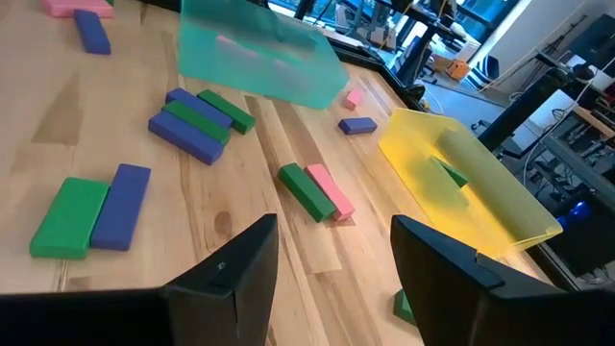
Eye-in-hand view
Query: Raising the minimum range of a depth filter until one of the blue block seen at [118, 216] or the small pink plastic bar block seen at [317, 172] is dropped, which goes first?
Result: the blue block
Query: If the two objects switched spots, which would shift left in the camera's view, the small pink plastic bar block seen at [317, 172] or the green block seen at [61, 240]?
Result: the small pink plastic bar block
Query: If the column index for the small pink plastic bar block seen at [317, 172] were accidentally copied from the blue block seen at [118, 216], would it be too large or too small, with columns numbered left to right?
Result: too small
